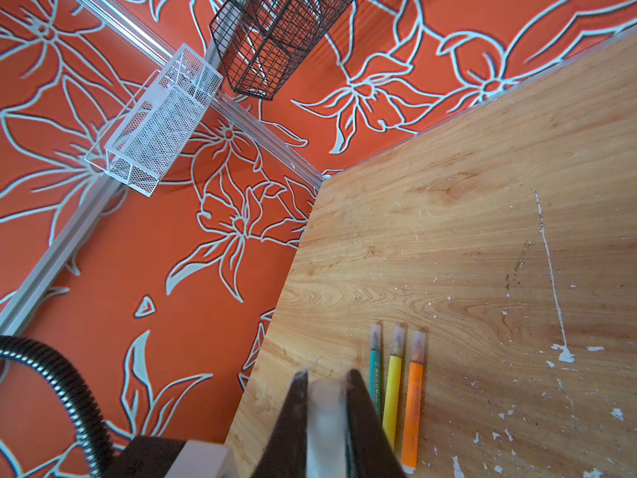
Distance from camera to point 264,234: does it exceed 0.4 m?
yes

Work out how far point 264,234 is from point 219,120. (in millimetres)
The distance is about 301 mm.

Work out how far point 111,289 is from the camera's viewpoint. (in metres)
Estimated at 0.542 m.

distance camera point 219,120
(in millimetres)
It's roughly 701 mm from the lens.

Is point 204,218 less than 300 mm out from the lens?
no

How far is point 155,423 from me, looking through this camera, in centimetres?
The camera is 56.0 cm from point 155,423.

